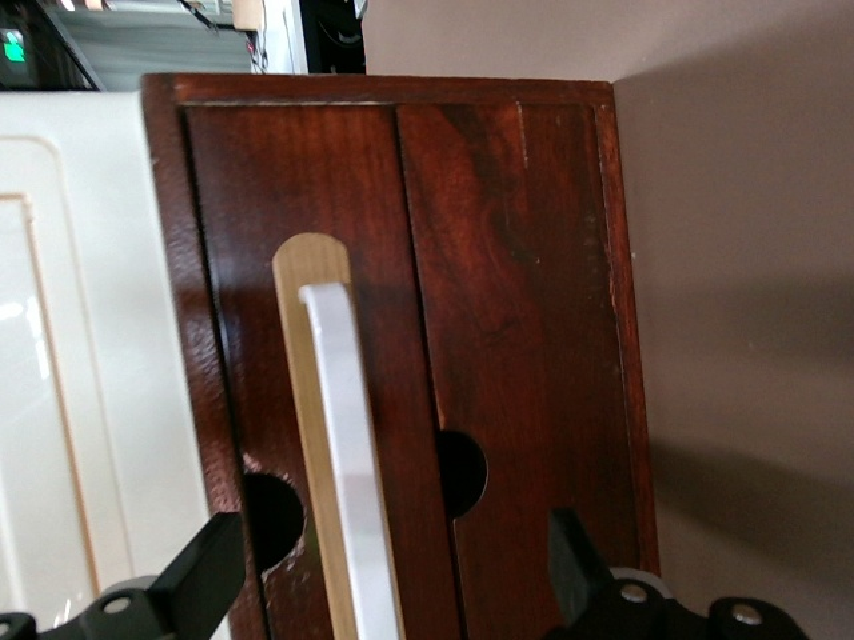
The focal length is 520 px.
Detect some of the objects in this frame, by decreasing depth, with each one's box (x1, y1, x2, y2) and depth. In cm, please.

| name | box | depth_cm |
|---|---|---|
| dark brown wooden cabinet | [144, 76, 658, 640] | 23.0 |
| white cabinet | [0, 93, 208, 628] | 18.7 |
| white wooden handle | [299, 283, 400, 640] | 18.1 |

